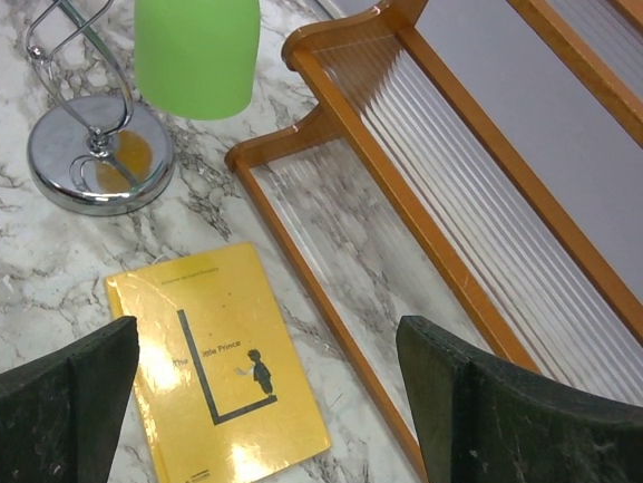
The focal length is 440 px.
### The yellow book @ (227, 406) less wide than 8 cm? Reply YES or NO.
NO

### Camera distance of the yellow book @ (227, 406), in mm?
384 mm

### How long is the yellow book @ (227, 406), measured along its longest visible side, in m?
0.212 m

